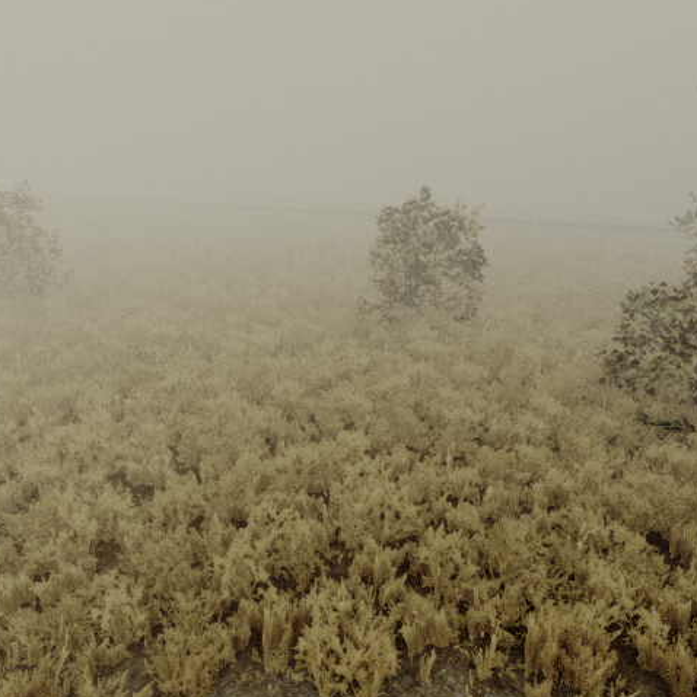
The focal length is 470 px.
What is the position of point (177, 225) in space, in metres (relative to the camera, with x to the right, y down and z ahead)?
(-9.83, -7.00, 28.52)

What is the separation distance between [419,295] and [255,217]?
985 inches

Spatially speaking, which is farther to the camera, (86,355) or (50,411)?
(86,355)

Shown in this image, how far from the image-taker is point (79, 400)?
7.33 metres

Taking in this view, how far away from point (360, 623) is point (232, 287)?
12.9 metres

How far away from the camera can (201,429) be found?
21.5ft

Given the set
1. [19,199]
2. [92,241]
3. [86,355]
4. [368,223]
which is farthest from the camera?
[368,223]

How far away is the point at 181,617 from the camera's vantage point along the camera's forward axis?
386cm

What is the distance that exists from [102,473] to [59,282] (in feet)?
34.7

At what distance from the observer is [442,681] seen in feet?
11.5

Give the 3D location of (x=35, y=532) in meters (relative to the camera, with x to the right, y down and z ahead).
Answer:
(-3.19, 1.91, 4.85)

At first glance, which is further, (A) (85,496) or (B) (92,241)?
(B) (92,241)

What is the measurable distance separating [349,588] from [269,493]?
1.61 m

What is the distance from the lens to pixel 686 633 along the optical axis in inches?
150

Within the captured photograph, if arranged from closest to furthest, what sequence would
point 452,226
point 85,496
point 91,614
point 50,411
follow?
1. point 91,614
2. point 85,496
3. point 50,411
4. point 452,226

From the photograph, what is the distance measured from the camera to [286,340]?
33.8 feet

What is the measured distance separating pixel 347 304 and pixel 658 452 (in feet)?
27.1

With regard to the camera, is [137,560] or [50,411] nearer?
[137,560]

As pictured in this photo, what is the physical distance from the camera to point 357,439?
6256 millimetres

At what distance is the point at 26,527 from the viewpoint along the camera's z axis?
479 cm

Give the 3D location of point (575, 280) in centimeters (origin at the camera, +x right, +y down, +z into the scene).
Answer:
(860, -252, 1740)

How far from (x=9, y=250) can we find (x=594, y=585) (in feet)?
46.7

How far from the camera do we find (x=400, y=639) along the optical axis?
12.8 ft
